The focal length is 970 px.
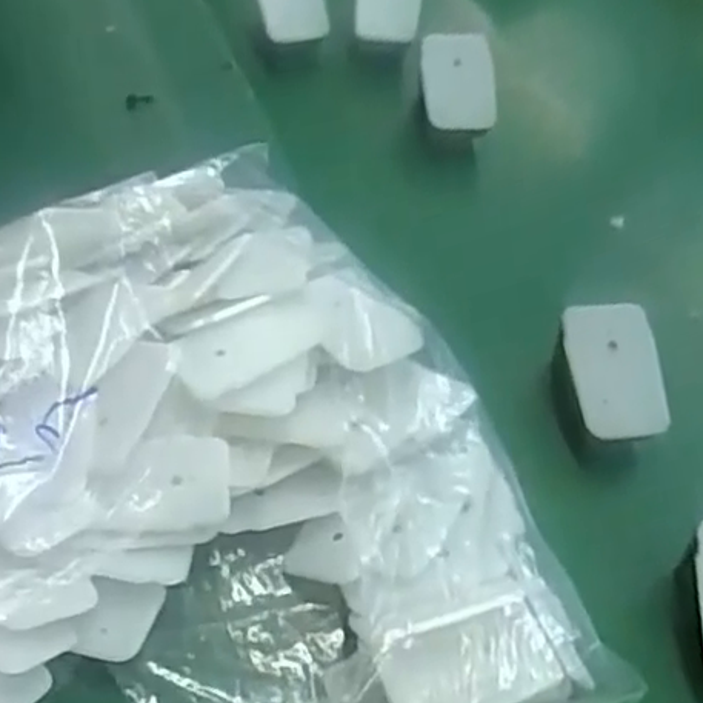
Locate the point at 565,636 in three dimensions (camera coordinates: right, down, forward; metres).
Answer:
(0.085, 0.114, 0.388)

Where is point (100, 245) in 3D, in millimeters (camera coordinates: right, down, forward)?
(-121, -51, 466)

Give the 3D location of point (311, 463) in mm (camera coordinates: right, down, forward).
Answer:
(-18, 51, 436)

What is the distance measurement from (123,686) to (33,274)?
196 mm

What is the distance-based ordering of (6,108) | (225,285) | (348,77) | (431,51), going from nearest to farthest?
(225,285) → (431,51) → (348,77) → (6,108)

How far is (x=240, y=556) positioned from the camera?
1.396 ft

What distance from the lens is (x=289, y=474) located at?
0.44 metres

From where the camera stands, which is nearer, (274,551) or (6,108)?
(274,551)

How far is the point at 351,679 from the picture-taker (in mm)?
343

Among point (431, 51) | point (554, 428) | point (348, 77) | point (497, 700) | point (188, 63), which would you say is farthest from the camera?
point (188, 63)

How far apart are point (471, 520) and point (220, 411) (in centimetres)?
12.2

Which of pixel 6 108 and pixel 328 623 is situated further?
pixel 6 108

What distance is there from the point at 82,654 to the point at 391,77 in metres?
0.44

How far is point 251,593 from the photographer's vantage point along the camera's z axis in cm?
41.5

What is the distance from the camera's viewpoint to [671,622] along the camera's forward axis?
44.0cm

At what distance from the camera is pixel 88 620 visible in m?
0.38

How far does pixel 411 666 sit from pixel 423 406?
13.4cm

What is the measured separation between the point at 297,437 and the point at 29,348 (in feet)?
0.41

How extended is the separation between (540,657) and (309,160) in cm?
44.2

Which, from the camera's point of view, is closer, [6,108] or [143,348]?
[143,348]

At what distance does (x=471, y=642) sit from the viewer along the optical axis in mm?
370

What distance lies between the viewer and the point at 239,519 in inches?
16.84

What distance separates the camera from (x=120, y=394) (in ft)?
1.40
